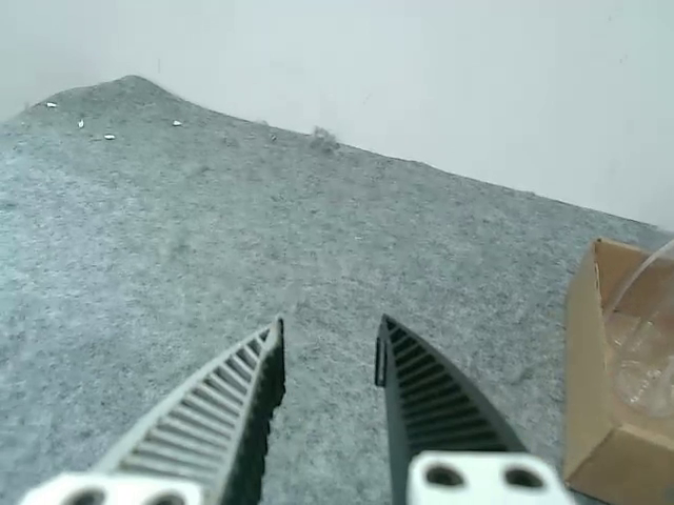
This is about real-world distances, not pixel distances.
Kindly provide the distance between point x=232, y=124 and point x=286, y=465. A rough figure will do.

35 centimetres.

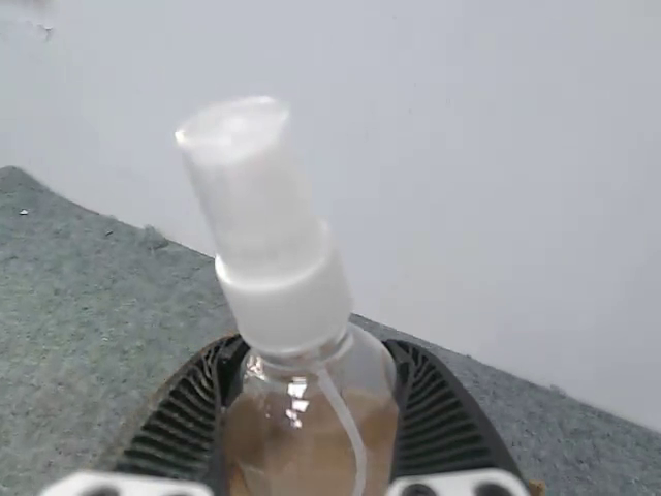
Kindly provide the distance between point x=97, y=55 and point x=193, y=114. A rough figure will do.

12 centimetres.

